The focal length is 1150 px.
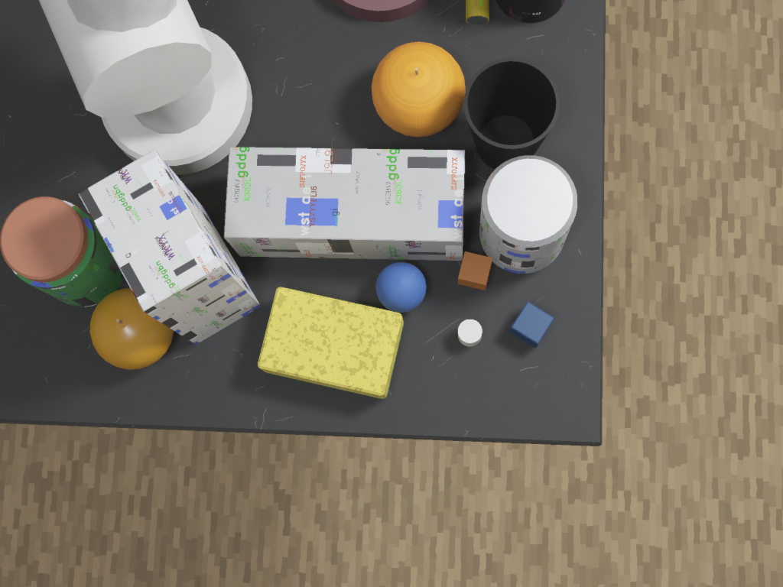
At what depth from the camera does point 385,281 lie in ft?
3.132

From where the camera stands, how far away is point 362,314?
94.9 cm

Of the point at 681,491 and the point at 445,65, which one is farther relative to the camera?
the point at 681,491

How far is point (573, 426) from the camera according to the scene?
96.2 centimetres

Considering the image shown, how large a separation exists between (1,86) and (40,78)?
3.6cm

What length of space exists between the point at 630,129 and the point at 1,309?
1163 mm

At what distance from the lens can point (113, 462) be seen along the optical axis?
1.814 m

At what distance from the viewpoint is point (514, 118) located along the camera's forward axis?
101.0 cm

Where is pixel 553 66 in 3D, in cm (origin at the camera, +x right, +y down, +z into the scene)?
(14.4, -20.2, 102.1)

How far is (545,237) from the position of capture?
88.1 centimetres

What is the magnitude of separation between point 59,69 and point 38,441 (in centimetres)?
93.2

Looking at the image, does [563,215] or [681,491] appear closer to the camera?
[563,215]

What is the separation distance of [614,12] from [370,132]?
3.347ft

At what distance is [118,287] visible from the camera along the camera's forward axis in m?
0.999

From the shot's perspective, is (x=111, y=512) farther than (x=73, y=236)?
Yes

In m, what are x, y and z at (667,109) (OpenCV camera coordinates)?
(0.451, -0.300, 1.869)

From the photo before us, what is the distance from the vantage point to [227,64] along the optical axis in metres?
1.001
